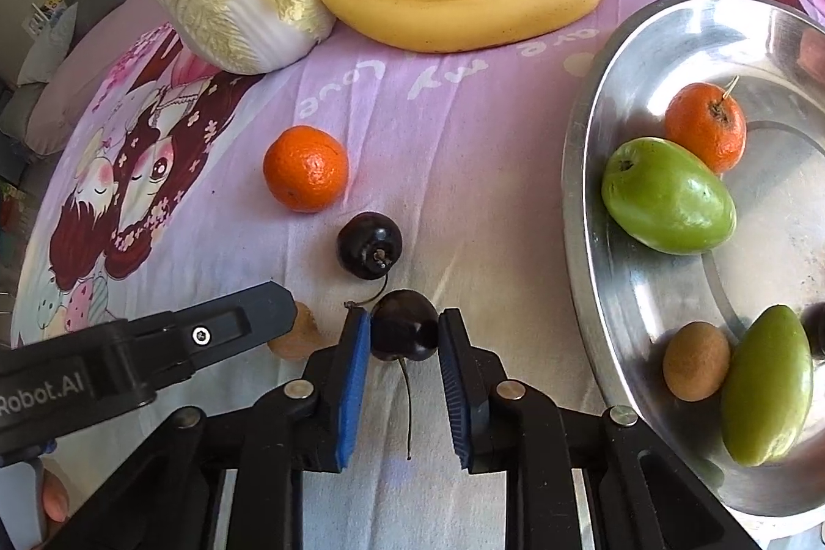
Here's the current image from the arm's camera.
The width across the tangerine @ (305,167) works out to 4 centimetres.
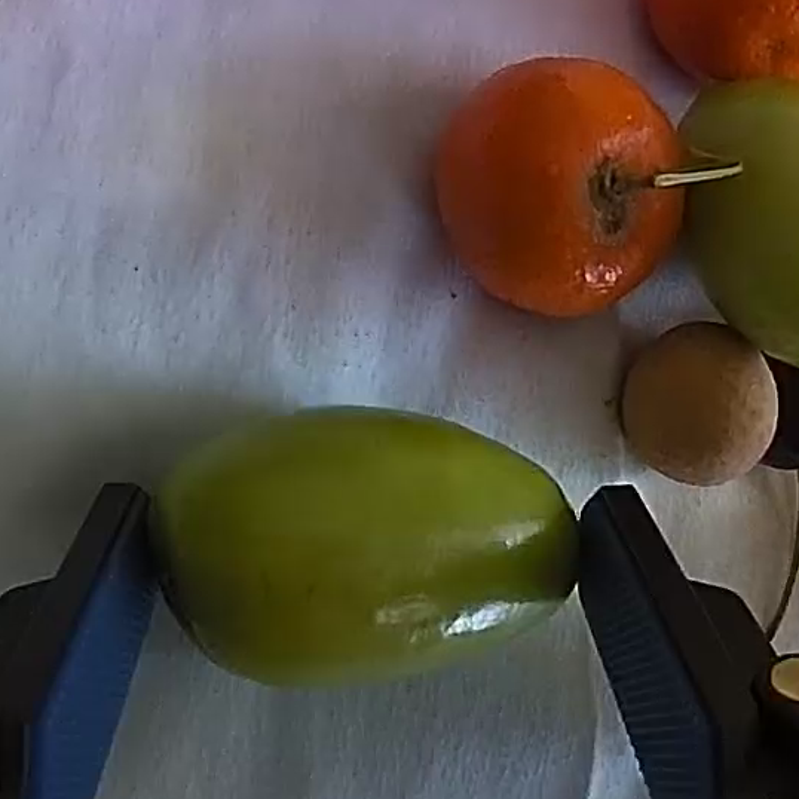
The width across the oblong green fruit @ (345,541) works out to 3 centimetres.
